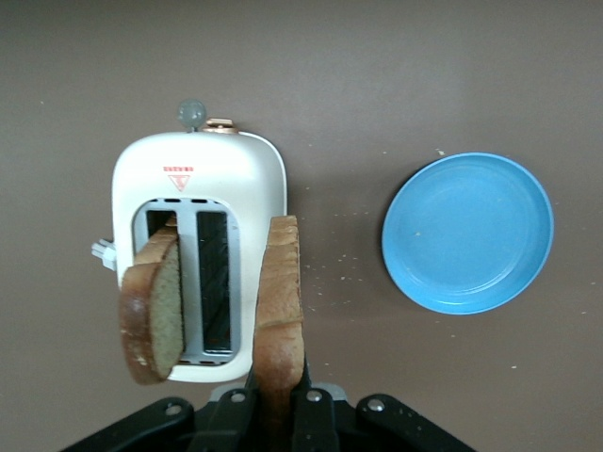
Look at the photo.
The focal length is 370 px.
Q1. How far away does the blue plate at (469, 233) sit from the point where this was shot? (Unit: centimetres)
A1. Around 44.6 centimetres.

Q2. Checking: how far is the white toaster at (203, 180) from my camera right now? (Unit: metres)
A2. Around 0.283 metres.

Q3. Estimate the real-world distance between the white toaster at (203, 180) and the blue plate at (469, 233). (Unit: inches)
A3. Around 12.9 inches.

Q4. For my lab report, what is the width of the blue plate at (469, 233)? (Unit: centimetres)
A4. Around 19.9 centimetres.

